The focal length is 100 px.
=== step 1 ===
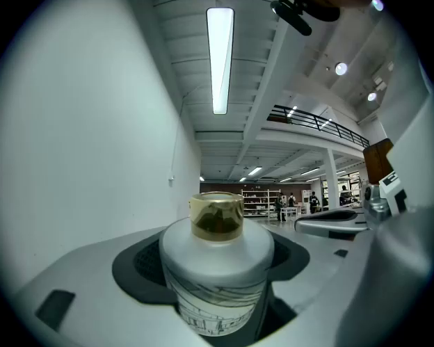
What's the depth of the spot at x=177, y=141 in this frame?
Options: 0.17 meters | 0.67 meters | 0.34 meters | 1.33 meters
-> 1.33 meters
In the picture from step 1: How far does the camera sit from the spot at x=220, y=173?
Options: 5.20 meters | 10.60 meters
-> 5.20 meters
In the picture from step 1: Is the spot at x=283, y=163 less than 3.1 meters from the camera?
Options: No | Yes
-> No
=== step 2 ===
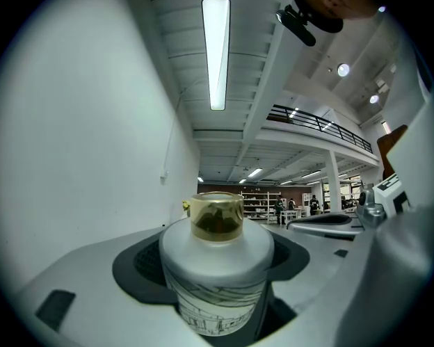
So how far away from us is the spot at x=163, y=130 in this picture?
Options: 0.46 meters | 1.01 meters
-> 1.01 meters
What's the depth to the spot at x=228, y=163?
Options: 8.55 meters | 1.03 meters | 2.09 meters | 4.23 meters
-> 4.23 meters
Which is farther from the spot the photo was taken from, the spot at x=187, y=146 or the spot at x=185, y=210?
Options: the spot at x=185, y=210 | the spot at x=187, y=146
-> the spot at x=187, y=146
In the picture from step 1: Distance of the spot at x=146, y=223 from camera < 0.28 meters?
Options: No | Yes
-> No
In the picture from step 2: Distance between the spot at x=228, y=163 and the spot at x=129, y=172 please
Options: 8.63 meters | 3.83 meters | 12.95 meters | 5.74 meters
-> 3.83 meters
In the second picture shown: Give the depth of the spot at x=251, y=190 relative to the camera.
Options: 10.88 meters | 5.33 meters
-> 5.33 meters
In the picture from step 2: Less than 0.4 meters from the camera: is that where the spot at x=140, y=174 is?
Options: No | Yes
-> No
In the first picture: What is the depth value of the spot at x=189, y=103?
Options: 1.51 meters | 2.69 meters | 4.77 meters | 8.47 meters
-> 1.51 meters
